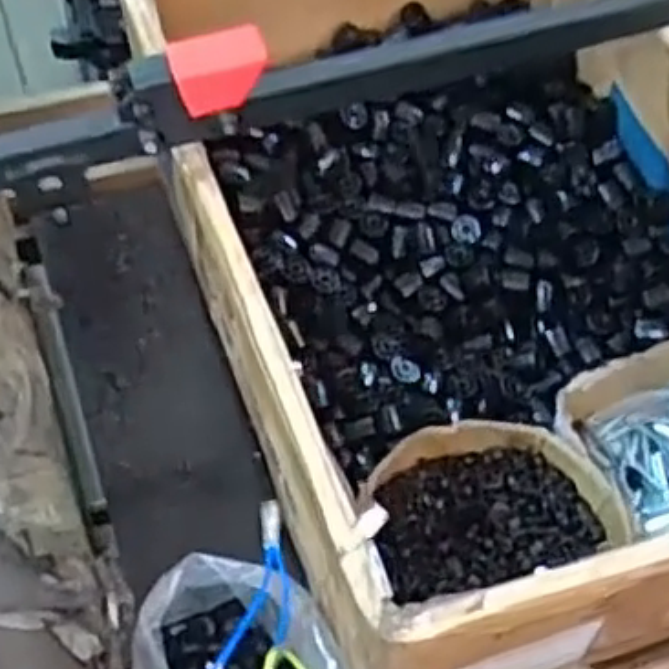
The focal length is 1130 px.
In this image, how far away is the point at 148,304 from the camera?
868mm

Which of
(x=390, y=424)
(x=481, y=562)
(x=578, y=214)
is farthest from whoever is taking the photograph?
(x=578, y=214)

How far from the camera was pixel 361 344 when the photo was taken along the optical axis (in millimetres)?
813

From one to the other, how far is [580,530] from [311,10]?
1.446 ft

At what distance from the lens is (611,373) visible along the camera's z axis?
28.81 inches

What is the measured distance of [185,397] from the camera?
84.5 cm

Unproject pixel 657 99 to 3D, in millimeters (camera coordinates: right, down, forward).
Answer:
(230, -166, 817)

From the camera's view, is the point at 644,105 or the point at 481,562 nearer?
the point at 481,562

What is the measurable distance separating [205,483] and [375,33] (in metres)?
0.375

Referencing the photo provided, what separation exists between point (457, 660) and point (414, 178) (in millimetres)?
388

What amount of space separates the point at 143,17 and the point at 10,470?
12.93 inches

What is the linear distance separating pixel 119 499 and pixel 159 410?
0.076 m

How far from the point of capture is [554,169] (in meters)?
0.861

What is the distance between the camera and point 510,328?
826 millimetres

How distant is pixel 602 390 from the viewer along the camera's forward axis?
733 mm

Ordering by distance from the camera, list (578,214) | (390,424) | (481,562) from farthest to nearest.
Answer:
(578,214), (390,424), (481,562)

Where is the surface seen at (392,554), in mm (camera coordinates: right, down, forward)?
(36, 138, 698)

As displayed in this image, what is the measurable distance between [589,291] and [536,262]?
46 millimetres

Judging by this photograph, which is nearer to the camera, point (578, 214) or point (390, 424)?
point (390, 424)

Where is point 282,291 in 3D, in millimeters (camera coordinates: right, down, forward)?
(-36, -29, 800)

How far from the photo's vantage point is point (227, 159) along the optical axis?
2.831 ft

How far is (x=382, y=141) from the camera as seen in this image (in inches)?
34.83
